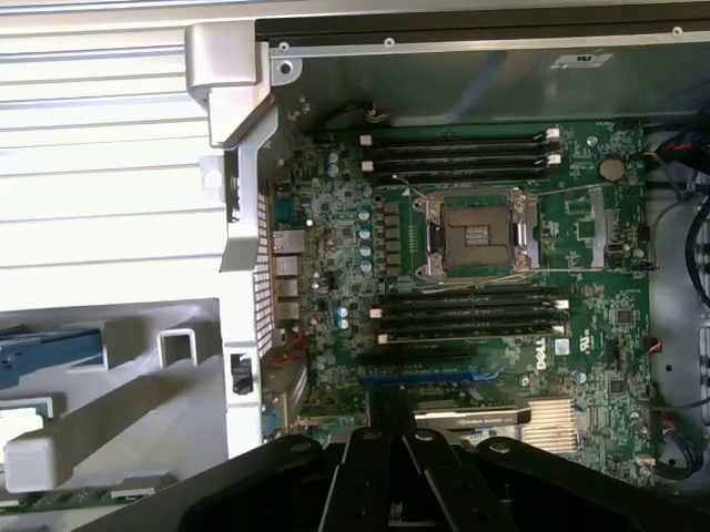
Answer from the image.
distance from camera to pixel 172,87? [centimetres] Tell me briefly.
The z-distance from the camera to pixel 172,87 is 37.2 centimeters.

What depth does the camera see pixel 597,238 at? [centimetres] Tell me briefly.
Measured from the camera, pixel 597,238 is 35.9 centimeters away.

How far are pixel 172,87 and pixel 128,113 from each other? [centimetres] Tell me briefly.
Measured point to point, pixel 172,87 and pixel 128,113 are 4.5 centimeters apart.

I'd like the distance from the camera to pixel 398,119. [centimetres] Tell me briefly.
Seen from the camera, pixel 398,119 lies at a depth of 34.6 centimeters.

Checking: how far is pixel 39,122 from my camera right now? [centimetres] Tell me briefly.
From where the picture was taken, pixel 39,122 is about 37.5 centimeters away.

